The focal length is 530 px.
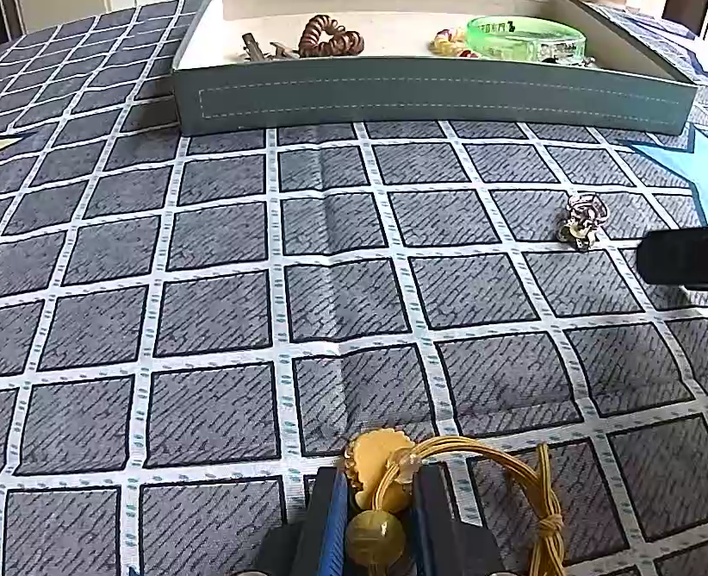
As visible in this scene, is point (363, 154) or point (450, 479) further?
point (363, 154)

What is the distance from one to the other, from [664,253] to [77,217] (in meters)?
0.23

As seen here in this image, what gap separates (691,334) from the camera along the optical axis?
16.2 cm

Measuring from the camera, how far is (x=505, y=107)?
0.26 metres

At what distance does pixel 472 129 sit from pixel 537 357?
14.4 centimetres

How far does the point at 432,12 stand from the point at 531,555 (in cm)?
41.9

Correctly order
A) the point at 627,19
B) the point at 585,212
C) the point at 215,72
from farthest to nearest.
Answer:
the point at 627,19, the point at 215,72, the point at 585,212

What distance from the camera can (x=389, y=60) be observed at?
9.17 inches

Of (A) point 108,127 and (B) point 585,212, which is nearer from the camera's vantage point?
(B) point 585,212

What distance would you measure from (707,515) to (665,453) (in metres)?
0.02

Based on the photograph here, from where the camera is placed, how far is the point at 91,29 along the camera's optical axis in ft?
1.37

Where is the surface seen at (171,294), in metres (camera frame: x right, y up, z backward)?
(-0.062, -0.001, -0.175)

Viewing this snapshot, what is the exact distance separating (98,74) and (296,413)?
31.4cm

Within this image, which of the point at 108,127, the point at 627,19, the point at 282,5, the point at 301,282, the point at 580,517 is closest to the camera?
the point at 580,517

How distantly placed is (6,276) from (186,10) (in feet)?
1.15

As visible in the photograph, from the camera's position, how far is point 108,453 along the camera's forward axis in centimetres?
13.1

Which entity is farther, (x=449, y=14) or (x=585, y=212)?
(x=449, y=14)

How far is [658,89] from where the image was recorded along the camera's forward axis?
25.1 centimetres

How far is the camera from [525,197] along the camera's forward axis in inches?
8.46

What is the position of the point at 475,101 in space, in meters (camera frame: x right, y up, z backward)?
(0.060, 0.095, -0.253)

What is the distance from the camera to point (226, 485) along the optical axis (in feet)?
0.41

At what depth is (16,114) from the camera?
0.974 ft

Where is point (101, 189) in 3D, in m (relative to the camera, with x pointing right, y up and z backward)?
(-0.115, 0.047, -0.221)
